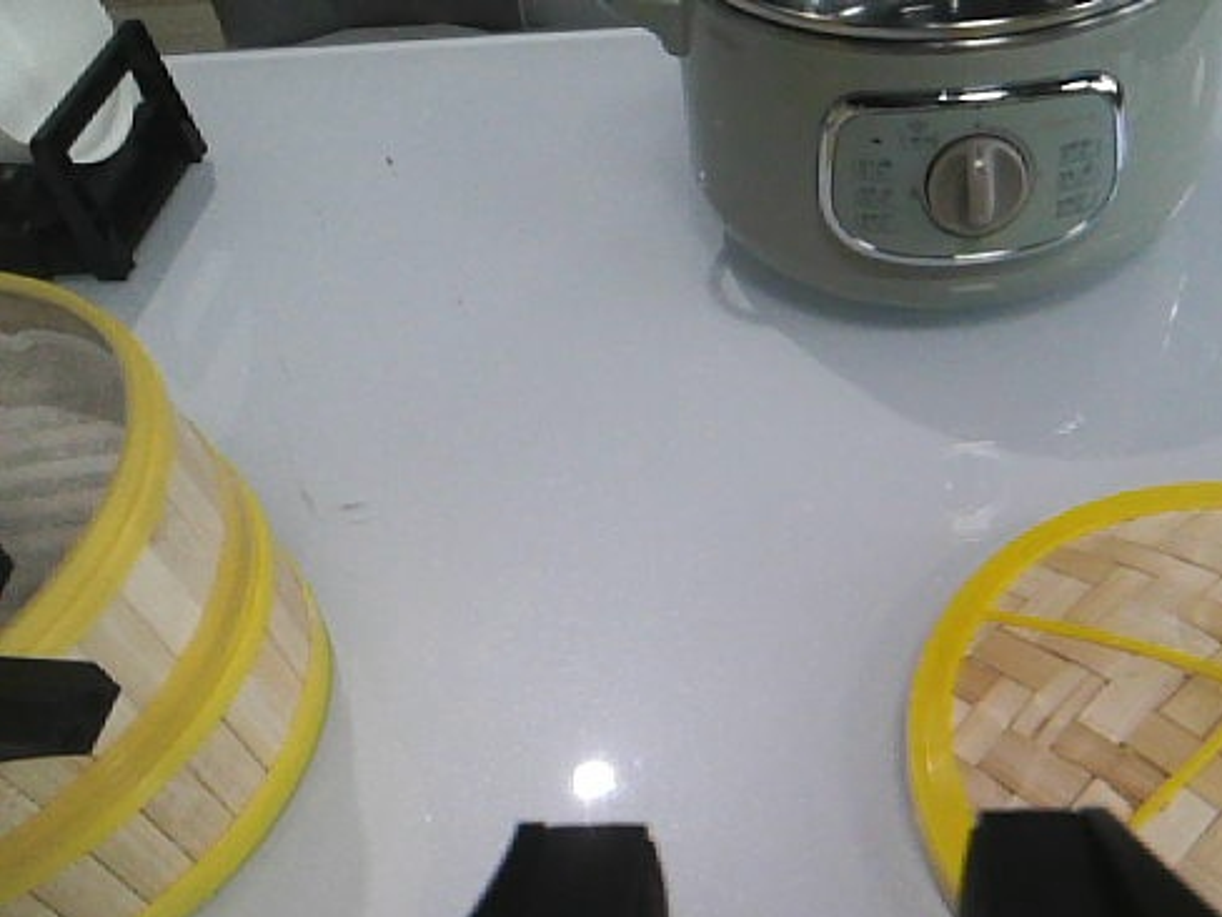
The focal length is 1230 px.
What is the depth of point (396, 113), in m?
0.722
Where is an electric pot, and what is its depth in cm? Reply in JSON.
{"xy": [907, 151], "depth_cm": 47.8}
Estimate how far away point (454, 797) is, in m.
0.429
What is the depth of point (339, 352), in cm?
58.9
